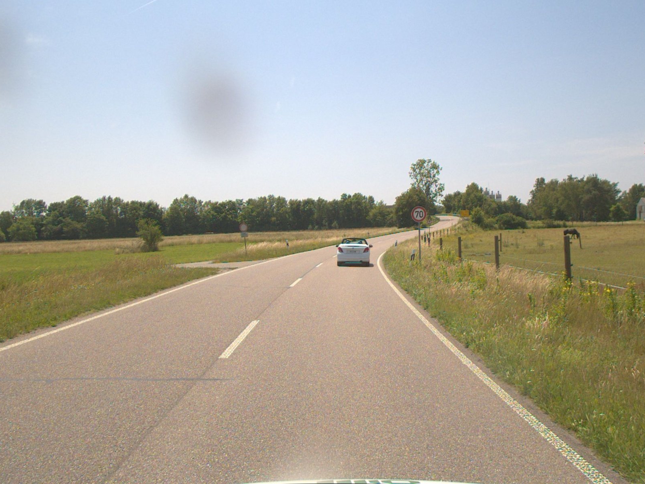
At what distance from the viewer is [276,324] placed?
38.4ft

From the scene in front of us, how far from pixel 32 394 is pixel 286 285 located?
46.9 ft

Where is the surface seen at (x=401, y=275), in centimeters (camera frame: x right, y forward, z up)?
(274, 2245, -111)

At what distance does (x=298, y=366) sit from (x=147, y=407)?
7.73ft

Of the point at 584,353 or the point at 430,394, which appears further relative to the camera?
the point at 584,353

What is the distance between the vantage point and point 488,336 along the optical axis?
9102 mm

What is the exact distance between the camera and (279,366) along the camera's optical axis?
7.88 meters

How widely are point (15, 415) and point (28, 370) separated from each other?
2115mm

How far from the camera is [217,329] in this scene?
36.3 feet

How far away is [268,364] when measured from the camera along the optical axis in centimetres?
811

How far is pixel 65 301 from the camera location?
44.9ft

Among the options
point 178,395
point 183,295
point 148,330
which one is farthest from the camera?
point 183,295

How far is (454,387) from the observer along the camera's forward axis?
685 centimetres

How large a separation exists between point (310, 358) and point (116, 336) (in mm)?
3607

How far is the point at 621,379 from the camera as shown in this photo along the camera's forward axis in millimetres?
6767

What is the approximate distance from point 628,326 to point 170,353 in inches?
254

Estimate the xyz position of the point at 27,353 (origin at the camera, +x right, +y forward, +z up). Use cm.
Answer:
(-398, 887, -143)

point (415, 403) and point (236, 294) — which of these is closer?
point (415, 403)

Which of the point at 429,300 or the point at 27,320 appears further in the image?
the point at 429,300

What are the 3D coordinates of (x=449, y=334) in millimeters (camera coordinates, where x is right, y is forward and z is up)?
(2100, 10707, -1452)

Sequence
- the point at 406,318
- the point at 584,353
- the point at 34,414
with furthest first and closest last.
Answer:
the point at 406,318, the point at 584,353, the point at 34,414

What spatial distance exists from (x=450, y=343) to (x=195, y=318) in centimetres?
517

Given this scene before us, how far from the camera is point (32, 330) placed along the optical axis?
10.8 m
